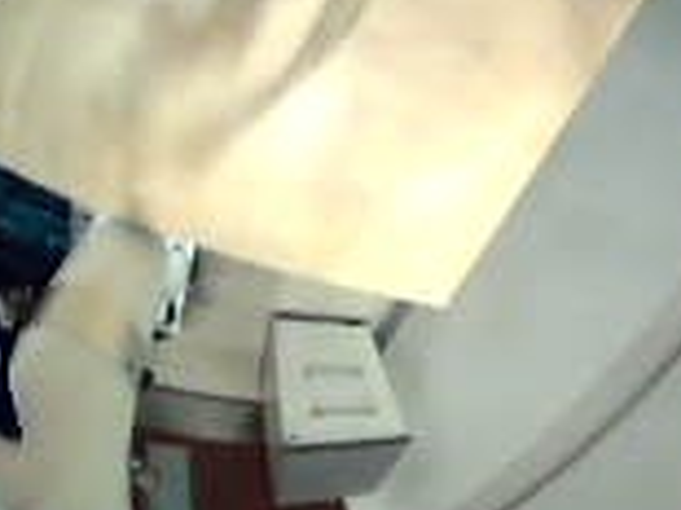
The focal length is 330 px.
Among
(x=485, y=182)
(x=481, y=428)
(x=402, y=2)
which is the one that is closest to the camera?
(x=402, y=2)

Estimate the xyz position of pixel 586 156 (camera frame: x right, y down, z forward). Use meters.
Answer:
(0.604, -0.251, 0.645)

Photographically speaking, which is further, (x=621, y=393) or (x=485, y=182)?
(x=621, y=393)

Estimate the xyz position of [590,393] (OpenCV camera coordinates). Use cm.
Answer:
(51.5, 32.8, 55.2)

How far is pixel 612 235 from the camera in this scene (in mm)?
558

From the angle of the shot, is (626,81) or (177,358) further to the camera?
(177,358)

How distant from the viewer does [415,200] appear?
11.89 inches

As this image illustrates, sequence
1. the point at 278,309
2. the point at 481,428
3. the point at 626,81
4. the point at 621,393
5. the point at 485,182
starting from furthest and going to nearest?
the point at 278,309, the point at 481,428, the point at 626,81, the point at 621,393, the point at 485,182

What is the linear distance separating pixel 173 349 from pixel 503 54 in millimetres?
1569

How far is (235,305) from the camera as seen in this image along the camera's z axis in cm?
131.8

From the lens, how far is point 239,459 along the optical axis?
4.533 ft

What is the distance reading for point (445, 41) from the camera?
0.727 ft

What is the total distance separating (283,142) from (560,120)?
0.27m

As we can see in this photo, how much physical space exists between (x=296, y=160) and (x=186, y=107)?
94mm

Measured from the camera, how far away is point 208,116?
0.790 ft

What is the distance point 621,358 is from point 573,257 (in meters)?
0.27

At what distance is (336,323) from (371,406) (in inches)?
15.90

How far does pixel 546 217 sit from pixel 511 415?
1.788ft

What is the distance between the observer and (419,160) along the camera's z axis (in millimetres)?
280

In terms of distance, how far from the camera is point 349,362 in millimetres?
1209

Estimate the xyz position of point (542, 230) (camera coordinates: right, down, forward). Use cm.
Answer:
(52.3, -5.8, 75.2)

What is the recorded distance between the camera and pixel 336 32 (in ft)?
0.71

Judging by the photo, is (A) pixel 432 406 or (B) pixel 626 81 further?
(A) pixel 432 406
